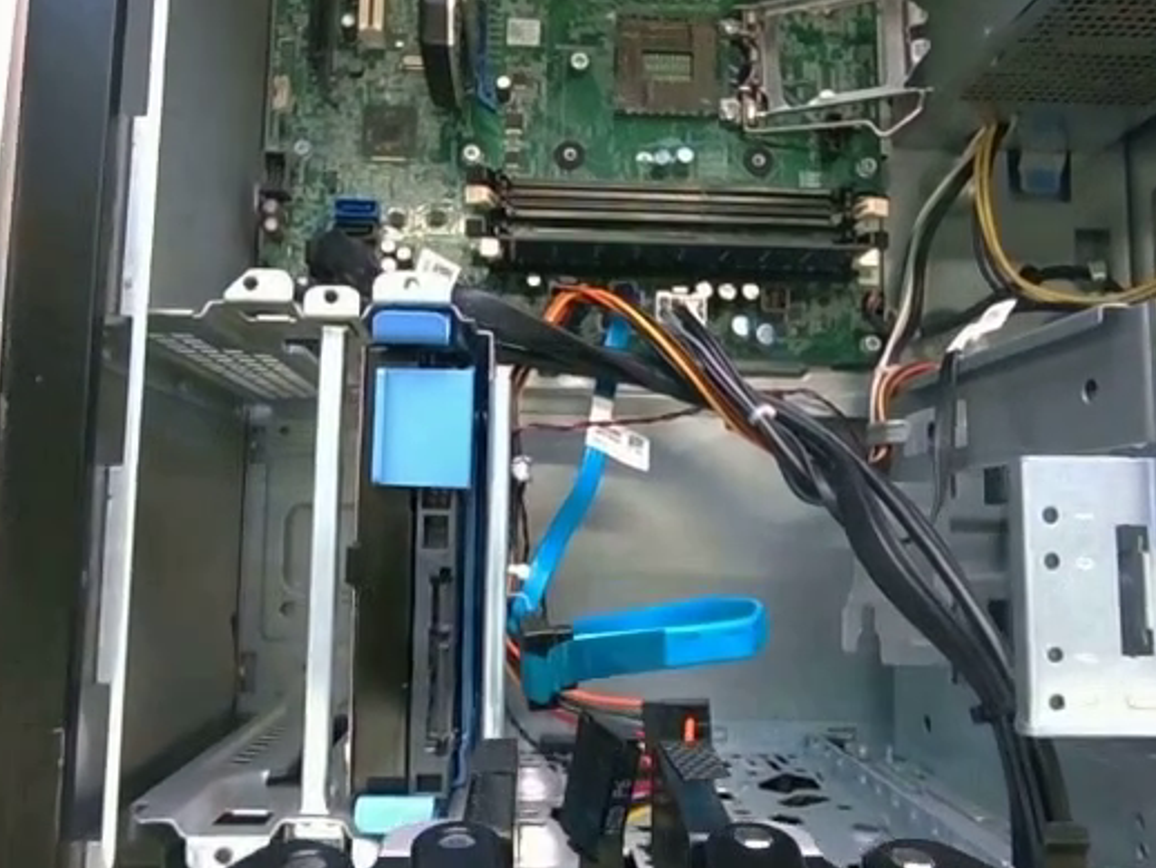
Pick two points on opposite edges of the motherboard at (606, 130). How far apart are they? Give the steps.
Real span ≈ 24.3 cm
Edges: (268, 130), (875, 130)
Span in pixels = 875 − 268 = 607 px
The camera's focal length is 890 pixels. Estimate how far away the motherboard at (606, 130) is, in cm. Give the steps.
Distance from the camera = focal length × real span ÷ span in pixels = 890 × 24.3 ÷ 607 = 35.6 cm
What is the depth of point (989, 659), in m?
0.223
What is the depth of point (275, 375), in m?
0.285
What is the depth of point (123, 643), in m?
0.181
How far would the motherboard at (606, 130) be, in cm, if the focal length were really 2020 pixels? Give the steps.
Distance from the camera = focal length × real span ÷ span in pixels = 2020 × 24.3 ÷ 607 = 80.9 cm
